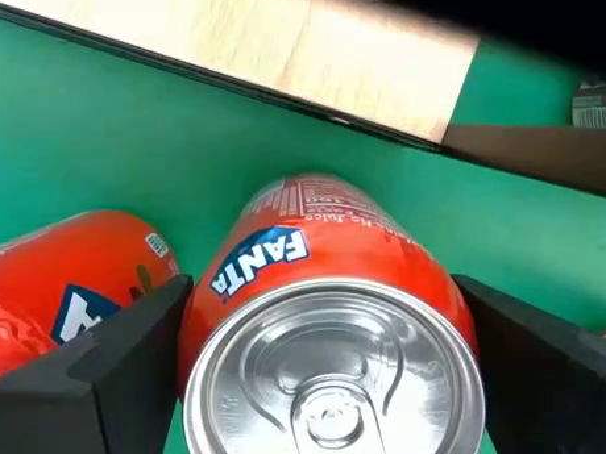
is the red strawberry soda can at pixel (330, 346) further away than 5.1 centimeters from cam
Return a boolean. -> true
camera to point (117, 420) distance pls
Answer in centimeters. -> about 6.4 centimeters
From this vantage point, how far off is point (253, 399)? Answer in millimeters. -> about 77 millimeters
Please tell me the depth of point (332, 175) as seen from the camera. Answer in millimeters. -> about 179 millimeters
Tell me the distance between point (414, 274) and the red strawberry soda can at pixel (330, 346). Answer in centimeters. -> about 2.0 centimeters
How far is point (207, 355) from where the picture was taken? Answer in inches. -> about 2.9 inches
